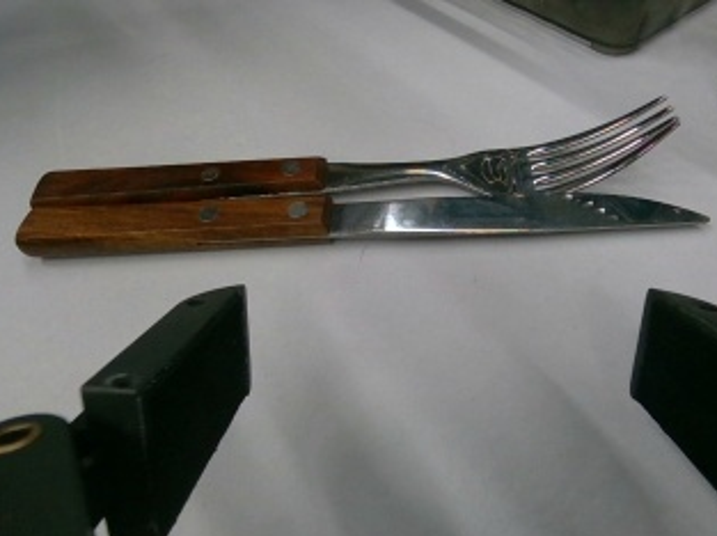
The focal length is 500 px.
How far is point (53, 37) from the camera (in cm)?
24.4
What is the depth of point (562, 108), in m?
0.173
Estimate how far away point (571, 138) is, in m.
0.157
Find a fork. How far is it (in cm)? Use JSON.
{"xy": [557, 166], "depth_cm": 15.2}
